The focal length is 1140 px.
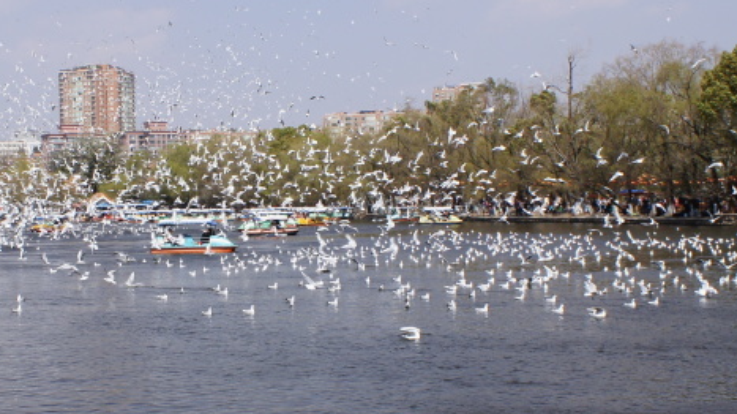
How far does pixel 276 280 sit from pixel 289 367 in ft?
68.1

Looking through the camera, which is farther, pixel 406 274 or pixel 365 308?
pixel 406 274

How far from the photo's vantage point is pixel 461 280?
138ft

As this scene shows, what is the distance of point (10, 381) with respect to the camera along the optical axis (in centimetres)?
2061

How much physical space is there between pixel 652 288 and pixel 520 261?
42.5 feet

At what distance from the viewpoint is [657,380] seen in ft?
68.7

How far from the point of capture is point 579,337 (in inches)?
1042

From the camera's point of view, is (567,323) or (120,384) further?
(567,323)

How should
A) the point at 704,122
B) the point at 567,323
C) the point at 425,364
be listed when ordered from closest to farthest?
the point at 425,364
the point at 567,323
the point at 704,122

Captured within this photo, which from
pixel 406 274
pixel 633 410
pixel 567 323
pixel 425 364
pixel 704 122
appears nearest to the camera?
pixel 633 410

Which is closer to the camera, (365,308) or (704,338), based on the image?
(704,338)

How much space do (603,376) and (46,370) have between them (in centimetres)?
1055

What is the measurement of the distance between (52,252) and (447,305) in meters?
38.9

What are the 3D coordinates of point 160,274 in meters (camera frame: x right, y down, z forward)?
(-8.70, 2.81, 47.13)

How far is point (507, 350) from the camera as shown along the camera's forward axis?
24.5m

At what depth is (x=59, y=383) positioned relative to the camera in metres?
20.5

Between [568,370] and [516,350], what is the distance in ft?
8.80

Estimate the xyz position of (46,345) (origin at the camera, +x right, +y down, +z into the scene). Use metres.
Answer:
(-7.35, 3.16, 25.54)

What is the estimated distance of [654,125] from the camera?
263 feet

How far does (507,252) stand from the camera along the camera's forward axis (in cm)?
5688

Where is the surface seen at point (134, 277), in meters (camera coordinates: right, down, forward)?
(-9.44, 2.84, 45.51)

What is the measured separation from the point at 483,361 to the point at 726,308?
39.1ft

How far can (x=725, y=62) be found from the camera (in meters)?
73.5
